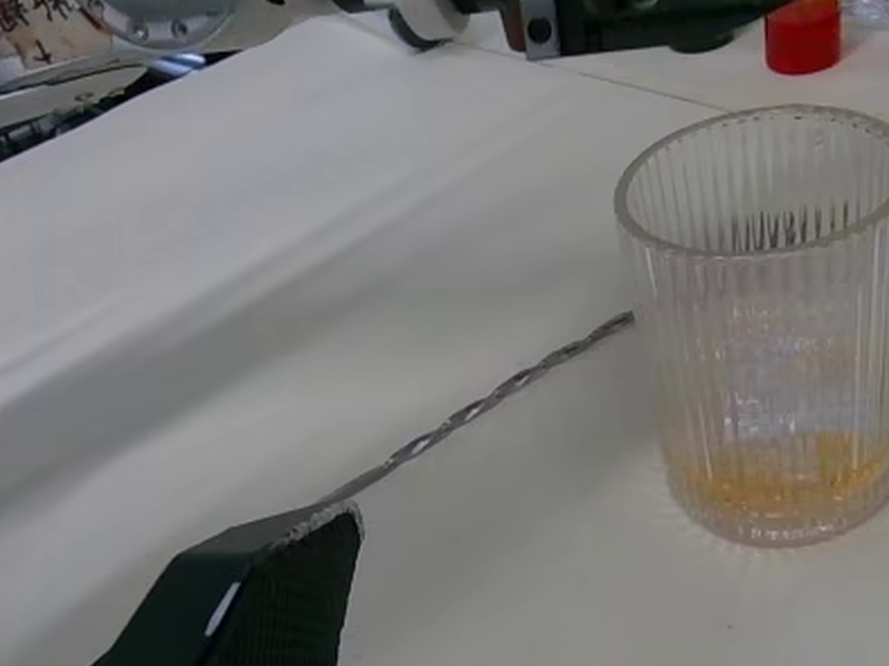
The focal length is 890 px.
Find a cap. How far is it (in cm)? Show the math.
Position in the image: (800, 30)
Edges: (766, 33), (840, 33)
Apparent span = 840 - 766 = 74 px
Real span ≈ 3.6 cm
Distance = focal length · real span / apparent span = 890 · 3.6 / 74 = 43.3 cm
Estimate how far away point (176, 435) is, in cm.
32.8
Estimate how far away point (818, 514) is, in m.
0.230
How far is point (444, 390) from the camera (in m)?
0.315
